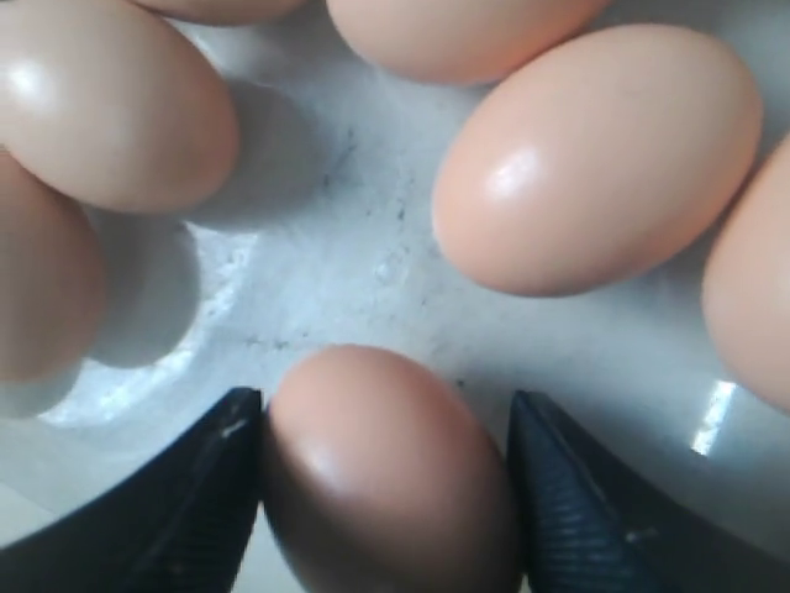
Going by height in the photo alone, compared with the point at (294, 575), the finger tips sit higher.
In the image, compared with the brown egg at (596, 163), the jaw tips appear lower.
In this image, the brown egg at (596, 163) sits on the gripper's right.
